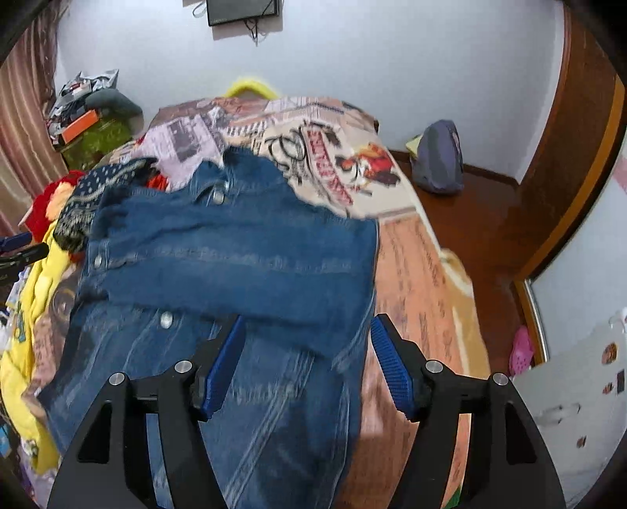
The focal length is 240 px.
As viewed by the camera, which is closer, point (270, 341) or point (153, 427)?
point (153, 427)

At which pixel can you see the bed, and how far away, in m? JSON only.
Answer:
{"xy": [423, 282], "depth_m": 0.296}

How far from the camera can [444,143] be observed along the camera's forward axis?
44.55 inches

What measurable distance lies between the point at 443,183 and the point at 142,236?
140.8 centimetres

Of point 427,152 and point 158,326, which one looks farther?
point 427,152

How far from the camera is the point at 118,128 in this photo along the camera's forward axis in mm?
1170

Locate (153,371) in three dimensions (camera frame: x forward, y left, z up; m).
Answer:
(0.201, 0.164, -0.120)

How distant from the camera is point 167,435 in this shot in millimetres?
42

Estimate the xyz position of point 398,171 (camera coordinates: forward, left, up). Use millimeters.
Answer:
(551, -233, 222)

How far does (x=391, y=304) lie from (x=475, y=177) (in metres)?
1.773

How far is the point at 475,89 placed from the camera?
3.117ft

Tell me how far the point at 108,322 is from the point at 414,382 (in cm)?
33.7

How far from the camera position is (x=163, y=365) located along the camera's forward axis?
208 millimetres

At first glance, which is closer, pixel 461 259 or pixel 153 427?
pixel 153 427

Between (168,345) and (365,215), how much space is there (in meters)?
0.369

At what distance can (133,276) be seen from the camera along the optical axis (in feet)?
0.934

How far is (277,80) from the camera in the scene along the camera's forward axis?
45.15 inches

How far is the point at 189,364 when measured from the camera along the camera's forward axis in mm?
69
